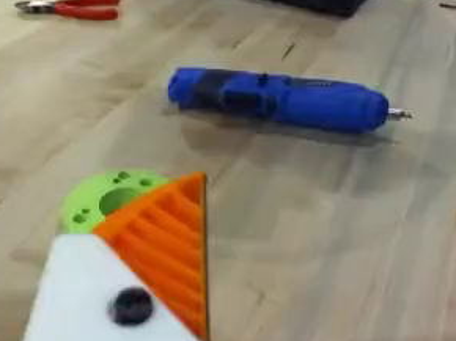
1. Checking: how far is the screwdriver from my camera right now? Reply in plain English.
The camera sees the screwdriver at a depth of 51.8 cm.
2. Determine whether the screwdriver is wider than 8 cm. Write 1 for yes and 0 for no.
0
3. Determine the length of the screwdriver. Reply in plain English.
Based on the photo, the length of the screwdriver is estimated at 23.6 cm.
